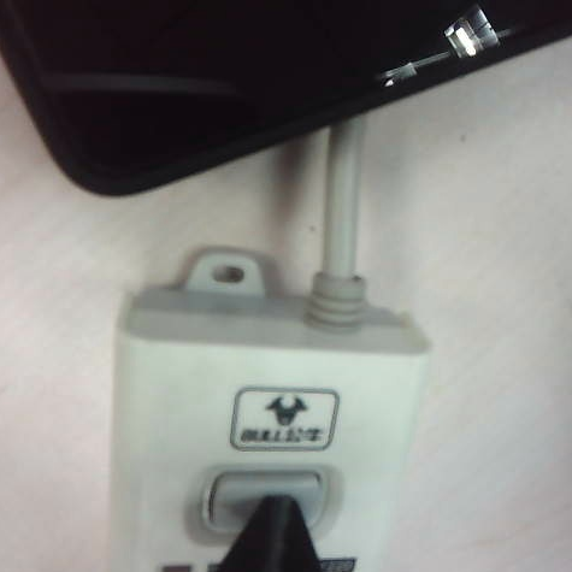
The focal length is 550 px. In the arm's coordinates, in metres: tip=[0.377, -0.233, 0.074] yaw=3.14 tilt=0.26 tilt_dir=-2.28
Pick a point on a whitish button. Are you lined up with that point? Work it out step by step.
Whitish button: at (236, 496)
Going straight down, the gripper lands at: (276, 483)
Error right in the picture: about -0.008 m
Error up in the picture: about -0.002 m
Picture right, in the arm's axes = (cos(yaw), sin(yaw)) = (cos(3.14), sin(3.14)) = (-1.000, 0.002)
Picture up, in the arm's axes = (-sin(yaw), cos(yaw)) = (-0.002, -1.000)
Move = error right * picture right + error up * picture up = -0.008 * (-1.000, 0.002) + (-0.002) * (-0.002, -1.000) = (0.008, 0.002) m
Goal = tip + move = (0.377, -0.233) + (0.008, 0.002) = (0.385, -0.231) m
Length of the move = sqrt(0.008^2 + 0.002^2) = 0.008 m
Lined up (within 0.02 m)? 0.008 < 0.02, so yes
